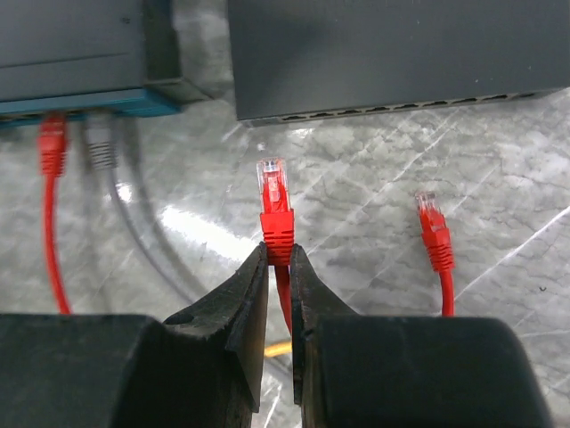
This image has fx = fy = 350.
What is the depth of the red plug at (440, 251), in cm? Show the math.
Real size ≈ 6.1 cm
Edge pixels: (425, 192), (454, 304)
Size in the image = √((454 − 425)² + (304 − 192)²) = 116 px
Depth = focal length × real size ÷ size in the image = 350 × 6.1 ÷ 116 = 18.4 cm
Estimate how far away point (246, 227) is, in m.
0.207
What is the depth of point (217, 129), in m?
0.203
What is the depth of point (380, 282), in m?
0.201
